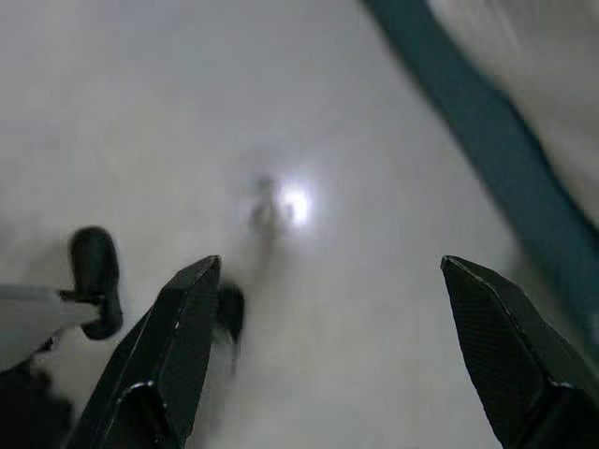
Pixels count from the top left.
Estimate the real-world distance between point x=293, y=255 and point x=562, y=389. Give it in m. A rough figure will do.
0.60 meters
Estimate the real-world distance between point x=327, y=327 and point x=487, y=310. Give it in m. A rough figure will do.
0.61 meters
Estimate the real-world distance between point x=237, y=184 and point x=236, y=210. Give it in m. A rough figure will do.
0.04 meters
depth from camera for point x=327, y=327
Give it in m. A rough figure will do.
0.67 meters
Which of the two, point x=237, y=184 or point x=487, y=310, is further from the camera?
Point x=237, y=184
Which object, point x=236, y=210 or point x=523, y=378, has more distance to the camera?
Point x=236, y=210
